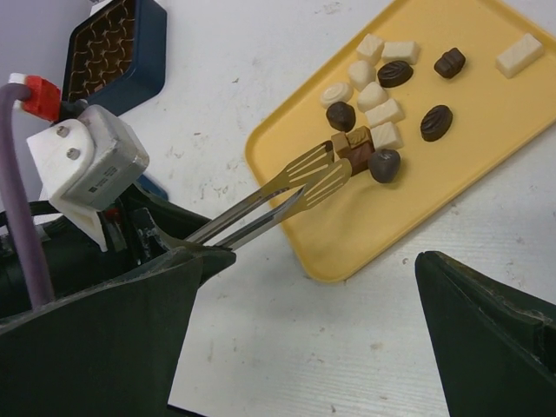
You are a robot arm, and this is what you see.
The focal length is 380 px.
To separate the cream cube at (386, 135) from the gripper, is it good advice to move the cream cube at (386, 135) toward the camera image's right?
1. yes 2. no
1.
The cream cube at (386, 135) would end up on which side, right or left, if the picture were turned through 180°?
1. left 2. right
1.
